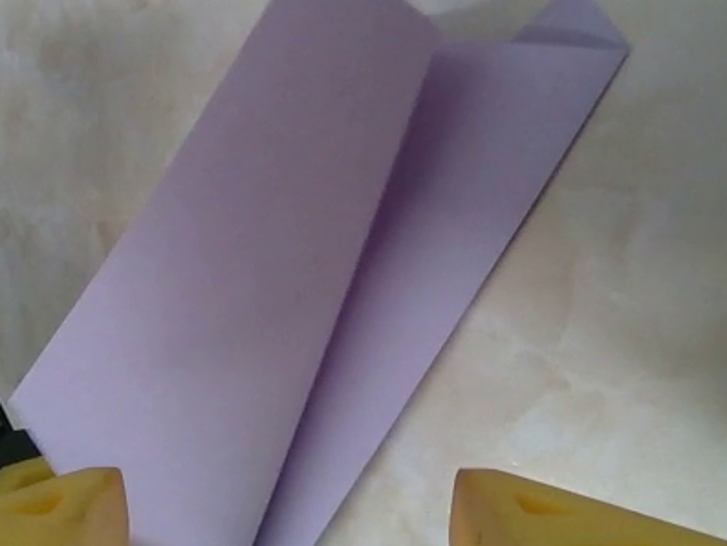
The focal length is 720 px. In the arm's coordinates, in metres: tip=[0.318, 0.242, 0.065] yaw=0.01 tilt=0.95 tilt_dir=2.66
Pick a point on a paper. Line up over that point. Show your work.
Paper: pixel (365, 162)
Where the gripper would land: (524, 422)
Gap right in the picture ≈ -0.014 m
Gap up in the picture ≈ 0.045 m
Picture right, in the arm's axes = (cos(yaw), sin(yaw)) = (cos(0.01), sin(0.01)) = (1.000, 0.010)
Picture up, in the arm's axes = (-sin(yaw), cos(yaw)) = (-0.010, 1.000)
Move = gap right × picture right + gap up × picture up = -0.014 × (1.000, 0.010) + 0.045 × (-0.010, 1.000) = (-0.014, 0.045) m
Target = tip + move = (0.318, 0.242) + (-0.014, 0.045) = (0.304, 0.287) m
Length of the move = √((-0.014)² + 0.045²) = 0.047 m
Lined up to begin with (within 0.02 m)? 0.047 ≥ 0.02, so no
